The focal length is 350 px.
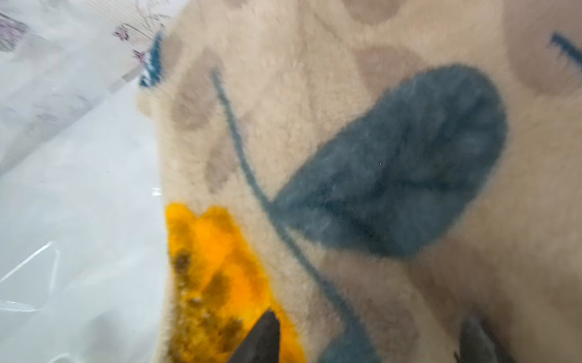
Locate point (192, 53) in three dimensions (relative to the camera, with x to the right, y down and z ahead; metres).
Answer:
(-0.050, -0.064, 0.193)

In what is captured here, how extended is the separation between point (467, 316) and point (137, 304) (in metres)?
0.35

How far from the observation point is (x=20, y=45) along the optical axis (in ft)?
1.60

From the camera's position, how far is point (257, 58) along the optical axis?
16.3cm

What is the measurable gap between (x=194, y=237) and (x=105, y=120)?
15.24 inches

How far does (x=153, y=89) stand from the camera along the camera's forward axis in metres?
0.21

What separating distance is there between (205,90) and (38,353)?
15.96 inches

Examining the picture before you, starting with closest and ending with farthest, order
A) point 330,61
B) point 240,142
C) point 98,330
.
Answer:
point 330,61 < point 240,142 < point 98,330

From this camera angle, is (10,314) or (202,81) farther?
(10,314)

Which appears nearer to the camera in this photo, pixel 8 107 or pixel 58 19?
pixel 58 19

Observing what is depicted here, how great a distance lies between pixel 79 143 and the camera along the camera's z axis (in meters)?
0.53

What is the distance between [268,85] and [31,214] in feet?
1.65

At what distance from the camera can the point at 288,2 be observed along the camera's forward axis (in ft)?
0.50

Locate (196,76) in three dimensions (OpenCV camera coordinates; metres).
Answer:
(-0.047, -0.052, 0.188)

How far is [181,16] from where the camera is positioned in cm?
20.5

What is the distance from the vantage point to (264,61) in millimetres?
160

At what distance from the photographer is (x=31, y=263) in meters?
0.51
